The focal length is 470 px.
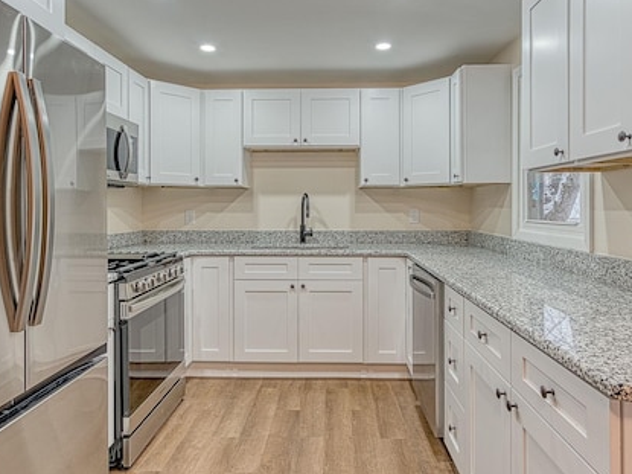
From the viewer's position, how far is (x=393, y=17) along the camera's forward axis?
2.74 metres

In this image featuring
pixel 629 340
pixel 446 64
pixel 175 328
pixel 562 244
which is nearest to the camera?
pixel 629 340

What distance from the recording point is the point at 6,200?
1228 millimetres

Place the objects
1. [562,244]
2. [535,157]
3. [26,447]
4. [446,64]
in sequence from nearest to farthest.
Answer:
[26,447], [535,157], [562,244], [446,64]

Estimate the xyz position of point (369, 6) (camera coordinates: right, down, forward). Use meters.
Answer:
(0.30, -1.30, 2.60)

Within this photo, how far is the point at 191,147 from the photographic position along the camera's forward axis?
3756mm

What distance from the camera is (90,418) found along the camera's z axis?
1.76 m

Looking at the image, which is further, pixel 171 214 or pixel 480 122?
pixel 171 214

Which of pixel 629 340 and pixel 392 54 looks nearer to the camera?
pixel 629 340

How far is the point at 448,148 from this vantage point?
345cm

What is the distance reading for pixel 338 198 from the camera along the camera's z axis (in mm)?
4127

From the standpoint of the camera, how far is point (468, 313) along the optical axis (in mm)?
1955

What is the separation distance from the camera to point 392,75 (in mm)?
3984

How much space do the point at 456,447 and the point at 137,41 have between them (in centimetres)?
311

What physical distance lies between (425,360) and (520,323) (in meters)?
1.40

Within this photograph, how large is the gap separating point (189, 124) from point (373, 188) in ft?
5.34

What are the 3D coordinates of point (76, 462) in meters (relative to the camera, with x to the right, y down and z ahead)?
(-0.81, 0.76, 1.67)

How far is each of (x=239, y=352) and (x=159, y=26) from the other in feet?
7.57

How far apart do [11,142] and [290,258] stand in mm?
2413

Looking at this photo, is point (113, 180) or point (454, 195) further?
point (454, 195)

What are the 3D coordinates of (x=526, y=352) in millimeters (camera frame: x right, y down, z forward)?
(588, 319, 1342)

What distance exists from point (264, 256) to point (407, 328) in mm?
1164

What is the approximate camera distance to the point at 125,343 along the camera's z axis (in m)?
2.32
